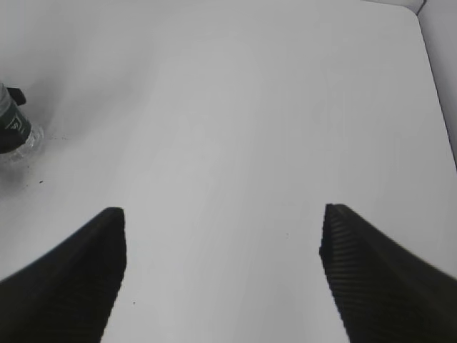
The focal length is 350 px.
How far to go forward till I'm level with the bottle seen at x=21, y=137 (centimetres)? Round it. Approximately 27 centimetres.
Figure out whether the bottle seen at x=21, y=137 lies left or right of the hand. Should be left.
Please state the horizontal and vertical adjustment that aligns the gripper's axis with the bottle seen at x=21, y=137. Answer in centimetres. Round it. Move the gripper 22 centimetres left and 7 centimetres down.
